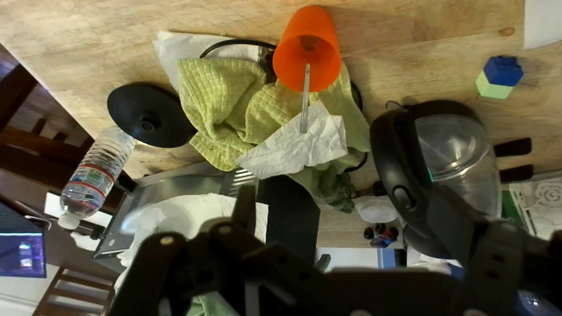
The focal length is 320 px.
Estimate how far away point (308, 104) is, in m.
0.415
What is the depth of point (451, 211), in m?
0.138
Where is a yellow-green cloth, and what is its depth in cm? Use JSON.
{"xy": [239, 109], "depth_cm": 47.8}
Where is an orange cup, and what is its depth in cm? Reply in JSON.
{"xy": [307, 45], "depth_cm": 41.2}
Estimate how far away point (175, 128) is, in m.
0.565
